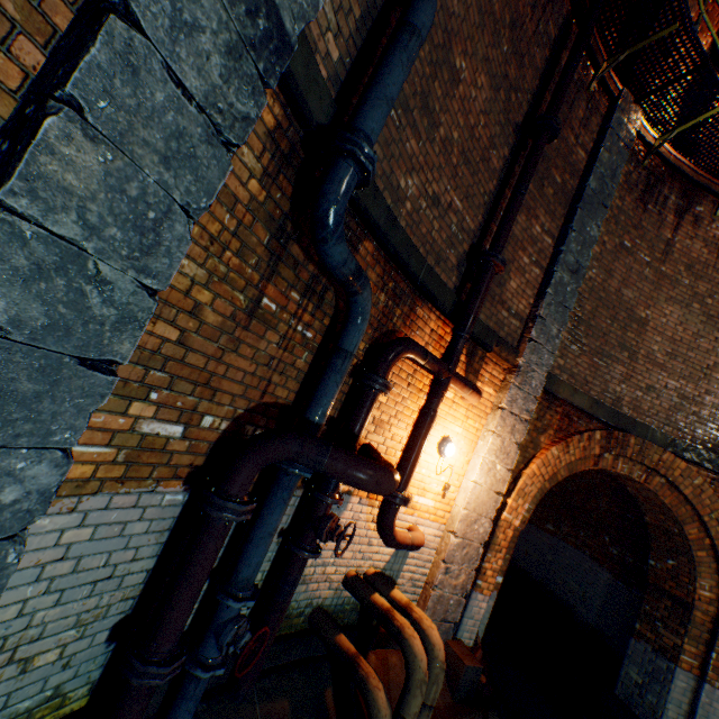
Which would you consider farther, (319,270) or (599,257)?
(599,257)

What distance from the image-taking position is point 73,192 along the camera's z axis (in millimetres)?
1250

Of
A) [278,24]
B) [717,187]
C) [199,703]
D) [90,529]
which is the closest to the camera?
[278,24]

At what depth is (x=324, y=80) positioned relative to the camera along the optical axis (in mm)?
2266

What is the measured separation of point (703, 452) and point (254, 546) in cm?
760

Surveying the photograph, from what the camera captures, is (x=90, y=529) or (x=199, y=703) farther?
(x=199, y=703)

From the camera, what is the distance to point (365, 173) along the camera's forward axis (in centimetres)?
221

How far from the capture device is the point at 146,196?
147 centimetres

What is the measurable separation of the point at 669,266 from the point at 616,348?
199 cm

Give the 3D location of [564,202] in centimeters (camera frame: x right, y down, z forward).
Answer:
(331, -253, 581)

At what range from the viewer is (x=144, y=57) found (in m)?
1.30

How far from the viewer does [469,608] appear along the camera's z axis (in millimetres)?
5309

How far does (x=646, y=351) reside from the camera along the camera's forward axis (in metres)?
6.48

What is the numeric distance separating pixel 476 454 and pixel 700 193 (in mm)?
6869

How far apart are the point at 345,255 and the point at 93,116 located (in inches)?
57.4

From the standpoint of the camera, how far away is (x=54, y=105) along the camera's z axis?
1.15 m

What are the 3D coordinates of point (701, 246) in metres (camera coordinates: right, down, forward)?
(6.50, -2.14, 6.83)

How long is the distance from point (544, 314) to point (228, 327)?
16.0ft

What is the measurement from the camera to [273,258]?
2508 millimetres

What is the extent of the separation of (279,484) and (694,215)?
893cm

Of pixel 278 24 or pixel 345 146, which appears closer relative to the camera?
pixel 278 24

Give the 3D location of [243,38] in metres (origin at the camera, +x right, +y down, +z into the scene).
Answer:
(-0.52, -1.44, 1.61)

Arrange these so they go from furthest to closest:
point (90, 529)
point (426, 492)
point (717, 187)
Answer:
1. point (717, 187)
2. point (426, 492)
3. point (90, 529)
